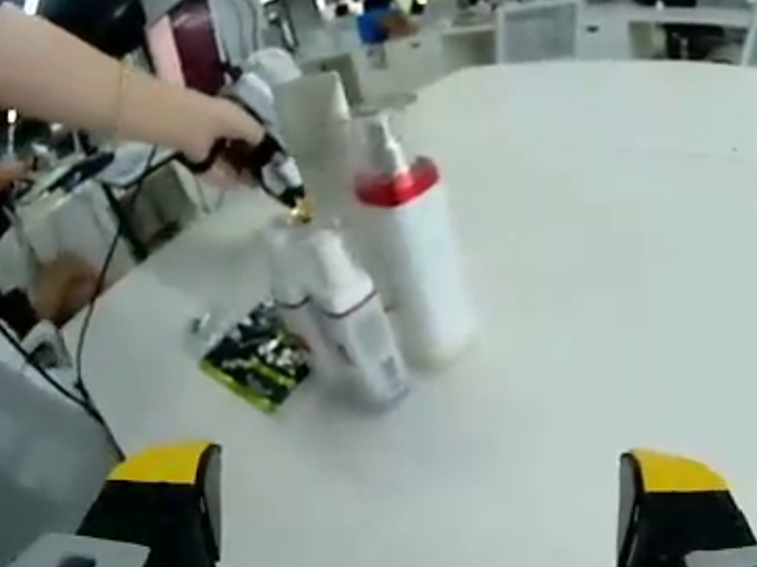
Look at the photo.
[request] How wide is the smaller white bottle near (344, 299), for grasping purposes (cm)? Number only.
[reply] 3.5
